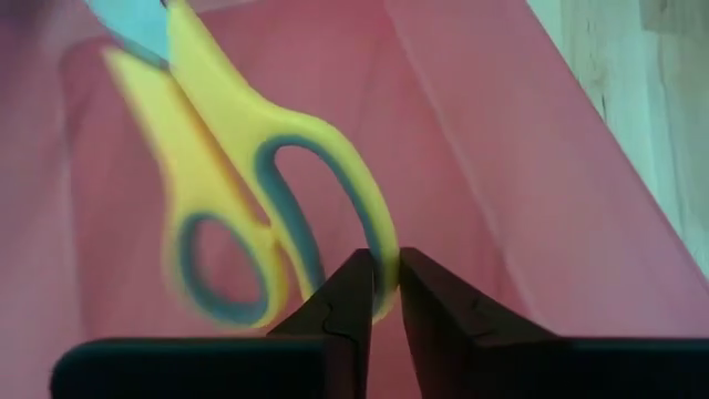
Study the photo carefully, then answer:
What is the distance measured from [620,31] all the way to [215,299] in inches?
9.30

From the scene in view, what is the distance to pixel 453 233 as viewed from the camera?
0.146 meters

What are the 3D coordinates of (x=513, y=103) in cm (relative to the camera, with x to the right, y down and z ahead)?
(7.5, -4.7, 17.0)

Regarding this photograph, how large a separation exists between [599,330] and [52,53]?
264 mm

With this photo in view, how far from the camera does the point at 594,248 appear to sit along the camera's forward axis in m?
0.148

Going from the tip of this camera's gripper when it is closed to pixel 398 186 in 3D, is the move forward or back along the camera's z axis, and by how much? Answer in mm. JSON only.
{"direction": "forward", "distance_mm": 42}

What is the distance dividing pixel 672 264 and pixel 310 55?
18.2cm

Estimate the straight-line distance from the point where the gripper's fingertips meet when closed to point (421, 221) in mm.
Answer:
42

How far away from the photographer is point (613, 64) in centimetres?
18.0

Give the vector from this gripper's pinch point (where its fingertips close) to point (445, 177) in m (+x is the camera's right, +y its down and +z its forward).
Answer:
(0.028, -0.030, 0.045)

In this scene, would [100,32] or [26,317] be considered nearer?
[26,317]

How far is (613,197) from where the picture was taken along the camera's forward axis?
15.6cm

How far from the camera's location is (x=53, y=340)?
13.0cm

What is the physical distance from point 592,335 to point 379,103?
128 mm

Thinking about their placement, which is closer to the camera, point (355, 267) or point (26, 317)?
point (355, 267)

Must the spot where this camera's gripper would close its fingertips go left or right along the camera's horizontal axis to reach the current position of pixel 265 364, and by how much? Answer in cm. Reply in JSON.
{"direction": "left", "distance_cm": 1.9}

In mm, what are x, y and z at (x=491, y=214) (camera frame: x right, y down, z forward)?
(56, 5, 150)

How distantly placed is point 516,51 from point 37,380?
0.245m

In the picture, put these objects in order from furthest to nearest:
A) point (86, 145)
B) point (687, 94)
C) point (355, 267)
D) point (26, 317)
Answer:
point (687, 94), point (86, 145), point (26, 317), point (355, 267)

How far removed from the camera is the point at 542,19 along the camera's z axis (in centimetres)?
18.9

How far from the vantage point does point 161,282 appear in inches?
5.40

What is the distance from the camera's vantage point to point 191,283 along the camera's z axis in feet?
0.445

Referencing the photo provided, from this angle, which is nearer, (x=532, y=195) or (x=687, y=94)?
(x=532, y=195)

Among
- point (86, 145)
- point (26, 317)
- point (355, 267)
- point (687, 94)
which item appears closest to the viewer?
point (355, 267)

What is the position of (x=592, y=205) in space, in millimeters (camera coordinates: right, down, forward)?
(102, 1, 155)

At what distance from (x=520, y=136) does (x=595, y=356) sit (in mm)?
147

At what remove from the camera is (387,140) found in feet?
0.523
